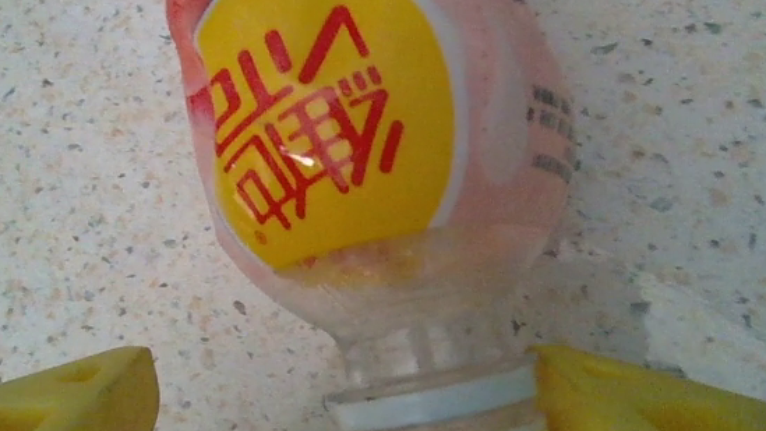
The separation between the fingertips and the yellow disc @ (327, 123) measures 1.9 inches.
